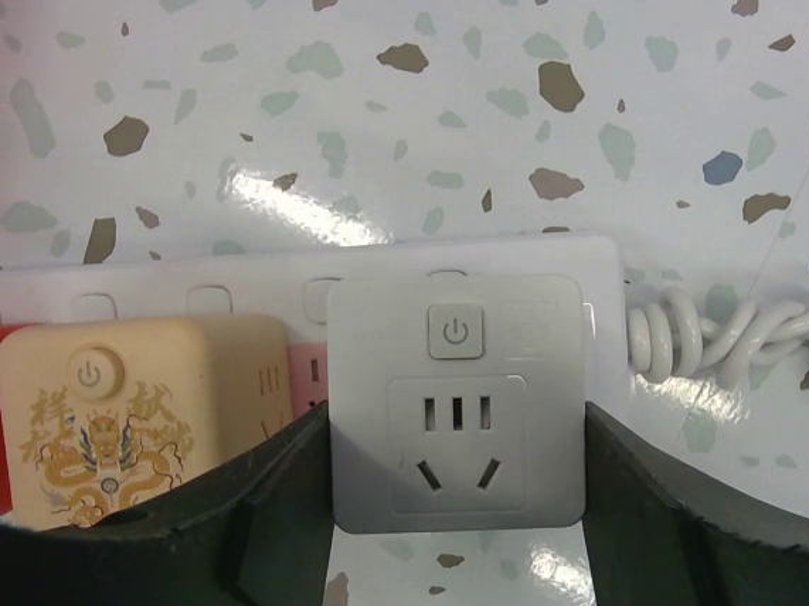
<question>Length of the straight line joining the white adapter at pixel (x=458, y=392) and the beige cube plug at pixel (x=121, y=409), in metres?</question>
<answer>0.084m</answer>
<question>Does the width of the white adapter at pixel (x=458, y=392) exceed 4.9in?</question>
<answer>no</answer>
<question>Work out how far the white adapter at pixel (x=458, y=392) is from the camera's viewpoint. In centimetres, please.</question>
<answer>12.5cm</answer>
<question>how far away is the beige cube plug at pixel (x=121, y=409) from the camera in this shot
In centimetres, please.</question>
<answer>13.5cm</answer>
